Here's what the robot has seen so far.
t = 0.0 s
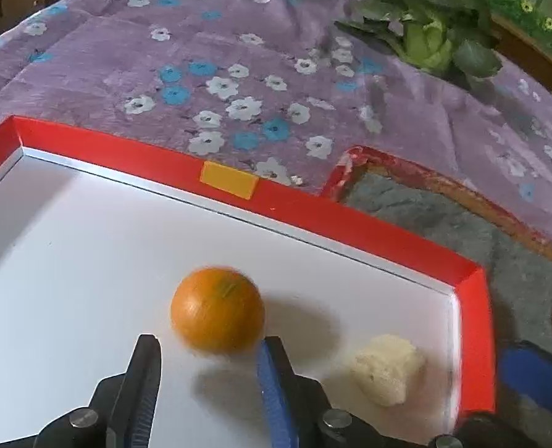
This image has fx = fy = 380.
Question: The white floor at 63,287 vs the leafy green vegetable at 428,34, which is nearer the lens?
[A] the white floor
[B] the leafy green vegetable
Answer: [A] the white floor

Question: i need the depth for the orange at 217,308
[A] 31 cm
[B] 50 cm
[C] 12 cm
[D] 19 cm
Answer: [C] 12 cm

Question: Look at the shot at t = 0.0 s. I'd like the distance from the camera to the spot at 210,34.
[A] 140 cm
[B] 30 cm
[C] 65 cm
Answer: [B] 30 cm

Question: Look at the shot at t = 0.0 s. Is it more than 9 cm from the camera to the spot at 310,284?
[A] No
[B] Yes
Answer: [B] Yes

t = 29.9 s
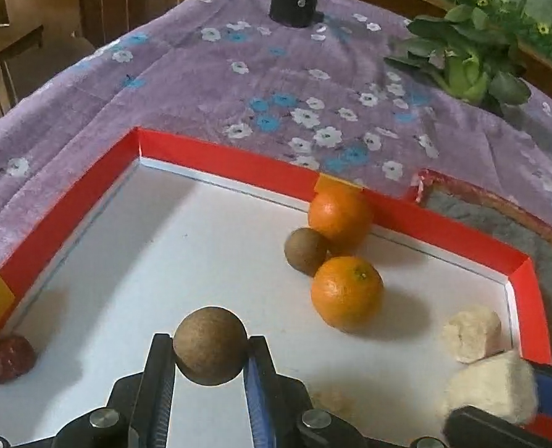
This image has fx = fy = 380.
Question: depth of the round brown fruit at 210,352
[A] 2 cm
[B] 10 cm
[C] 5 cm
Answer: [B] 10 cm

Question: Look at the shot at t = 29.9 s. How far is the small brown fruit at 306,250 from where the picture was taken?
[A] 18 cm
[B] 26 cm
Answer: [A] 18 cm

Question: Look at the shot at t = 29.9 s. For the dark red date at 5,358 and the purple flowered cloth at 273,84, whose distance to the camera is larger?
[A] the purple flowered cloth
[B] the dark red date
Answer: [A] the purple flowered cloth

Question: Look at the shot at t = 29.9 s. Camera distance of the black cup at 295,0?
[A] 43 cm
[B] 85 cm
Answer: [A] 43 cm

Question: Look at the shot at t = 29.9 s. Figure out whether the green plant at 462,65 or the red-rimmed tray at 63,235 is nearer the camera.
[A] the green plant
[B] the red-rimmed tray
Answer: [B] the red-rimmed tray

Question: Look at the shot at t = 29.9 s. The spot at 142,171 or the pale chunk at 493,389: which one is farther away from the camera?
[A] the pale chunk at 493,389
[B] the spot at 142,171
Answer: [B] the spot at 142,171

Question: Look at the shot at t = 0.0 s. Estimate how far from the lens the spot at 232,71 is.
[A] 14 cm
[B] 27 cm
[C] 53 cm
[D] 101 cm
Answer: [B] 27 cm

